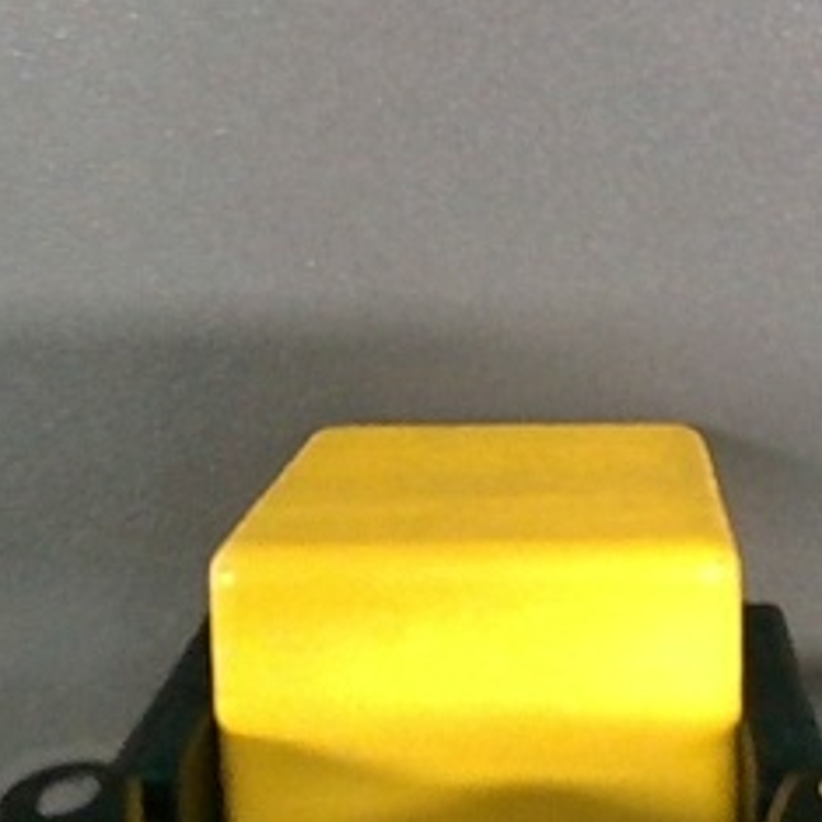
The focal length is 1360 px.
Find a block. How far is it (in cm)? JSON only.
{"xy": [466, 631], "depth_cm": 12.1}
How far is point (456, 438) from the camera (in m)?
0.161
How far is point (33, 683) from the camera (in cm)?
17.5
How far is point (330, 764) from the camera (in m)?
0.121
